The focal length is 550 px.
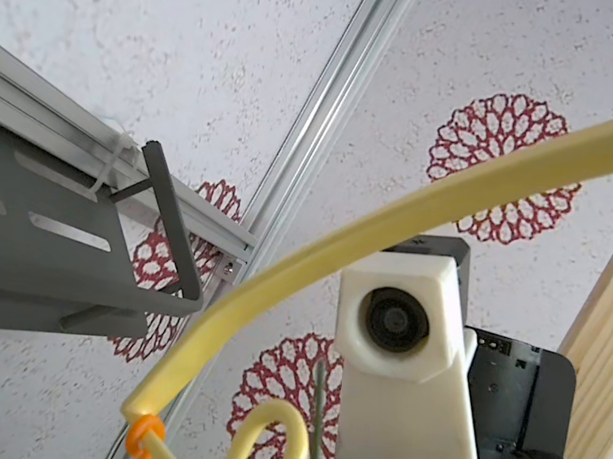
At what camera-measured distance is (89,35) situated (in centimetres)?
34.6

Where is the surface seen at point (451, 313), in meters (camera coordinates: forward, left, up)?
(0.148, -0.040, -0.022)

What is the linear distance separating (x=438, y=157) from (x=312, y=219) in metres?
0.17

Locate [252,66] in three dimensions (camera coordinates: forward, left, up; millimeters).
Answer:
(524, 50, 140)

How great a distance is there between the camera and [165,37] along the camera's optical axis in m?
0.40

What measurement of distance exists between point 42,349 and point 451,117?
494mm

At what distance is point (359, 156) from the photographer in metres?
0.68

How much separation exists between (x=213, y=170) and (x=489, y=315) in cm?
33.5

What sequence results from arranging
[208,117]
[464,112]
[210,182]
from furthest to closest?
[464,112] > [210,182] > [208,117]

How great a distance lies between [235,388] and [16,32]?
0.45 m

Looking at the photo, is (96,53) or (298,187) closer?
(96,53)

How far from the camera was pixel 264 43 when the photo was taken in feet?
1.71

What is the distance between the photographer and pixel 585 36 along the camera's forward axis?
65.0 centimetres

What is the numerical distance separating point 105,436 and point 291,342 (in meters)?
0.23

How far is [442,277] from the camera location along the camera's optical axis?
0.473 ft

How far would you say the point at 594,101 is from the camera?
632 millimetres

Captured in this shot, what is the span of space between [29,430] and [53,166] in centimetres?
26.6

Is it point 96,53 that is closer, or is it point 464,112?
point 96,53

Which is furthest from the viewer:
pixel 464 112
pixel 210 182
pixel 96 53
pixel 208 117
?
pixel 464 112

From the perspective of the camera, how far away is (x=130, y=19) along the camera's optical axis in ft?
1.21

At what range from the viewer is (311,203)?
2.212 ft

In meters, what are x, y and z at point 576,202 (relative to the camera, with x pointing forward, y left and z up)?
(0.611, -0.304, 0.026)
